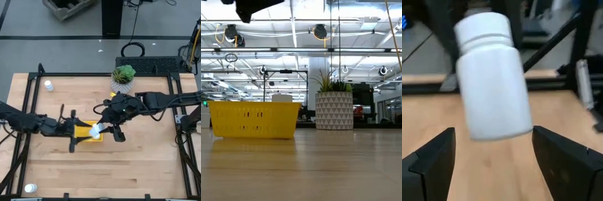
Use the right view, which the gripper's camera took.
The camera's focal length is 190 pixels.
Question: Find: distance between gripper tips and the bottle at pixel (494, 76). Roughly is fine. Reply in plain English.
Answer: The bottle at pixel (494, 76) is located 34 mm from the end effector's fingertips.

